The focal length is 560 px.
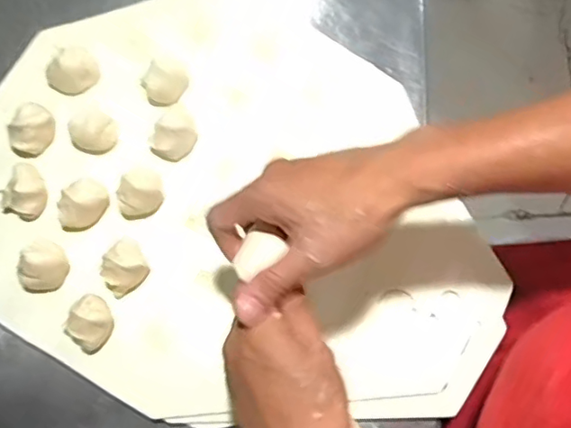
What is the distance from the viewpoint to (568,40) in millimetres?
1456

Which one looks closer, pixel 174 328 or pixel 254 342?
pixel 254 342

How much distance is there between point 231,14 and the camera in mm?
602

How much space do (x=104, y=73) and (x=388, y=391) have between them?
1.376ft

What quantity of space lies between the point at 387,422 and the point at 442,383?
6.3 cm

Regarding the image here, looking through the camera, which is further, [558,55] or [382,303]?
[558,55]

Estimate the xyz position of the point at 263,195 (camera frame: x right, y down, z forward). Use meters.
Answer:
(-0.015, -0.012, 0.373)

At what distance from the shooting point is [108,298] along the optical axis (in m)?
0.530

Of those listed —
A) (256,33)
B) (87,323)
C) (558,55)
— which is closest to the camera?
(87,323)

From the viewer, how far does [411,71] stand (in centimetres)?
60.1

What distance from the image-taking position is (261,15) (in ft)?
2.008

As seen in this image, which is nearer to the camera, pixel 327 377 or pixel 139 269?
pixel 327 377

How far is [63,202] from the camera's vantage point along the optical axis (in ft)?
1.713

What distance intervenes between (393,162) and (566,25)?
1.358 m

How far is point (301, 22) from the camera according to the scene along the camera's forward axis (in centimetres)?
61.1

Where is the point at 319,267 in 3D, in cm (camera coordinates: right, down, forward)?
(2.1, 3.3, 35.0)

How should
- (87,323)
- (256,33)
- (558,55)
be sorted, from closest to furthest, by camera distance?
(87,323), (256,33), (558,55)

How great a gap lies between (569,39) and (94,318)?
1.419 m

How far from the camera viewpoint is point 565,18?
146.2cm

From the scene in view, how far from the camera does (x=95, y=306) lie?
1.649 ft

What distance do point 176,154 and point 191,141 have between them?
0.020 metres

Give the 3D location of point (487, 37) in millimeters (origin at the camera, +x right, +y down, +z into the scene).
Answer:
(534, -467, 1493)

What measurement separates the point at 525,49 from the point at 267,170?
133.2cm
